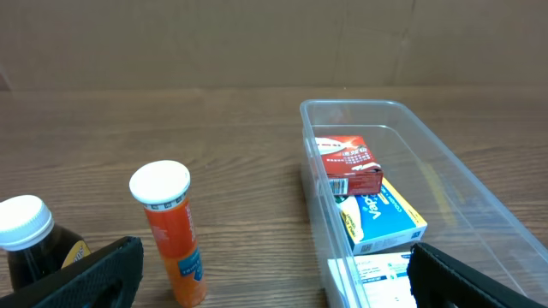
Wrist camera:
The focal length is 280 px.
<question>By how much, and which way, is the white cap @ (27, 222) off to the side of the gripper (cm)? Roughly is fine. Format: JSON Use signs: + is left.</question>
<answer>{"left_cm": 15}</answer>
<question>lateral offset of the small dark bottle @ (44, 247) from the gripper fingers (cm)? Roughly is fine. Format: JSON Use signs: + is left.</question>
<answer>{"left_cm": 15}</answer>
<question>What's the along-axis gap between the gripper tips and the small dark bottle @ (44, 247) (cm)? Roughly is fine. Format: JSON</question>
<answer>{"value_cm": 6}</answer>
<question>How far does the hand need to go straight ahead to be even with the white cap @ (27, 222) (cm)? Roughly is fine. Format: JSON</question>
<answer>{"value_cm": 6}</answer>
